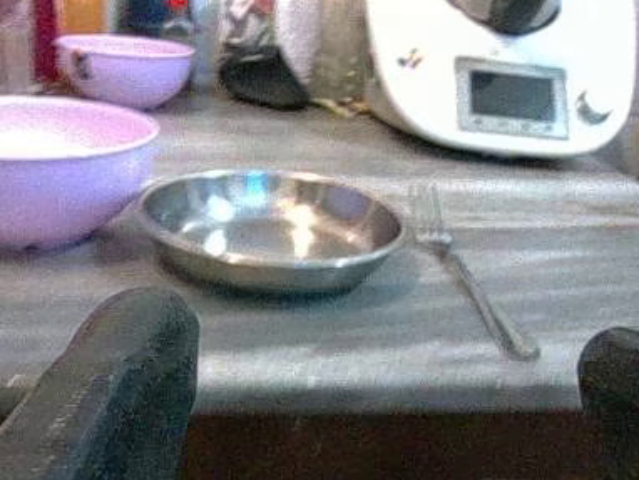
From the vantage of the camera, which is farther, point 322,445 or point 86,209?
point 86,209

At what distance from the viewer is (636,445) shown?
0.085 meters

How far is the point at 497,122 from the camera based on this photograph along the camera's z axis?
66.9cm

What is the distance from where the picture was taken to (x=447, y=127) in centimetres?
66.1

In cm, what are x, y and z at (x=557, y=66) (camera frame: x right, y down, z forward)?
(24.6, -17.9, 69.9)

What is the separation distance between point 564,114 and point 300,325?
0.467 m

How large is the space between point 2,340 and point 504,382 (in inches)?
8.68

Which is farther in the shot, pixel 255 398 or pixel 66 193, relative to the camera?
pixel 66 193

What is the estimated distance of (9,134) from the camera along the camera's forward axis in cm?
43.3

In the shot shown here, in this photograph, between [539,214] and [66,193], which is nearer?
[66,193]

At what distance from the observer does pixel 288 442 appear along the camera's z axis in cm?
29.7

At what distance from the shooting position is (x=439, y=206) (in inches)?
20.53

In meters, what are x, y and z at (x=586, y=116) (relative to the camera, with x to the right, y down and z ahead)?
(0.270, -0.125, 0.683)

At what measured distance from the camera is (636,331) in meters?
0.092

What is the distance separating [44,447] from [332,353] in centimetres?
24.9

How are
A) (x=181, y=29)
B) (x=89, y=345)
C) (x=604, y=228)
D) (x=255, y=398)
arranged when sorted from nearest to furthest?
(x=89, y=345) → (x=255, y=398) → (x=604, y=228) → (x=181, y=29)

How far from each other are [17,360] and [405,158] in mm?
455

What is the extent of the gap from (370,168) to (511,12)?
232 mm

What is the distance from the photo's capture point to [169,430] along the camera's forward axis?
0.088 meters

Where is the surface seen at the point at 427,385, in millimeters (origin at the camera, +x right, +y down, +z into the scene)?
(48, 64, 295)

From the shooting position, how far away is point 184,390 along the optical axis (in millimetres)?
96

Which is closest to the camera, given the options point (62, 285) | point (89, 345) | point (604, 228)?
point (89, 345)

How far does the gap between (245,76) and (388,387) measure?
0.586m
